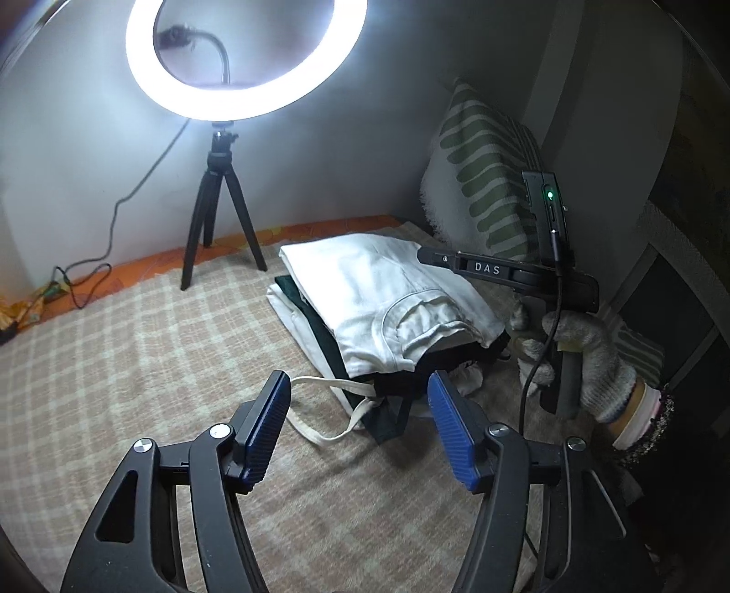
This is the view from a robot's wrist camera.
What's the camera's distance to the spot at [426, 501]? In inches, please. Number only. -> 8.8
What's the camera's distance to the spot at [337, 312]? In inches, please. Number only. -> 10.3
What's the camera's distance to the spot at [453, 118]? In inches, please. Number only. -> 22.7
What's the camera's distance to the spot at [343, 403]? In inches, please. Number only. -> 10.8
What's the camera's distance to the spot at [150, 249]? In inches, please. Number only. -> 14.6
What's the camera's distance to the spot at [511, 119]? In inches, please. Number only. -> 26.5
